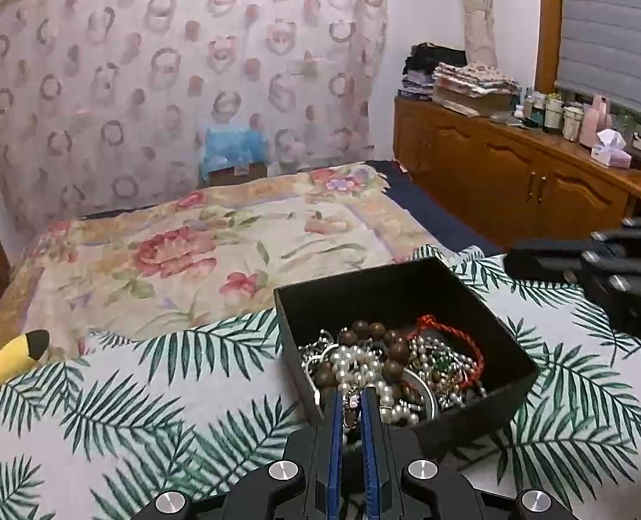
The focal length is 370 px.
Along the optical axis, what's the offset from point (386,500) to point (529,407)?
Options: 10.1 inches | 29.8 inches | 5.8 inches | 17.3 inches
5.8 inches
Along the optical axis, what's the offset from point (49,354) to point (633,178)?
Options: 5.8 inches | 20.1 inches | 10.8 inches | 37.3 inches
10.8 inches
For this image, determine the depth of point (259,191).
Options: 51.1 inches | 11.0 inches | 110.0 inches | 23.7 inches
51.1 inches
Distance of point (465,75) from the lens?
Options: 58.6 inches | 244.1 inches | 119.6 inches | 28.7 inches
58.6 inches
Is point (203,12) out past 140 inches from the camera?
Options: Yes | No
No
Distance, point (386,500) to point (203,12)?
Options: 174.0 inches | 38.0 inches | 81.3 inches
81.3 inches
How far off is point (49,354) from point (259,191)?
Options: 52.0 inches | 15.8 inches | 23.5 inches | 35.0 inches
35.0 inches
